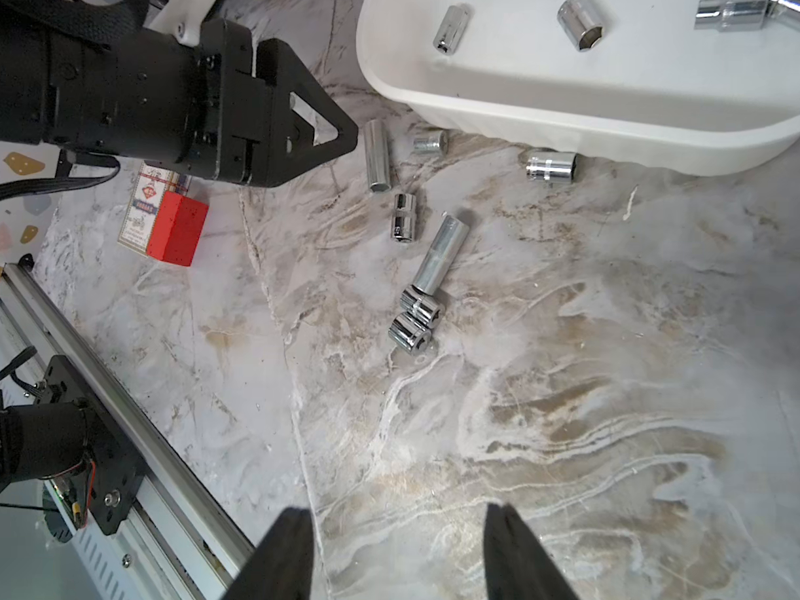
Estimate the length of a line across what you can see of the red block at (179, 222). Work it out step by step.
Actual size ≈ 5.8 cm
Endpoints: (167, 262), (187, 198)
Size in the image = √((187 − 167)² + (262 − 198)²) = 67 px
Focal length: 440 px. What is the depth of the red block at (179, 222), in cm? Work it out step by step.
Depth = focal length × actual size / size in the image = 440 × 5.8 / 67 = 38.1 cm
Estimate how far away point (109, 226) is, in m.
0.502
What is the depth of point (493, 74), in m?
0.295
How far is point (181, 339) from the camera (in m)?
0.409
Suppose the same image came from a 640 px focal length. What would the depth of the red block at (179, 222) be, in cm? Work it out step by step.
Depth = focal length × actual size / size in the image = 640 × 5.8 / 67 = 55.4 cm
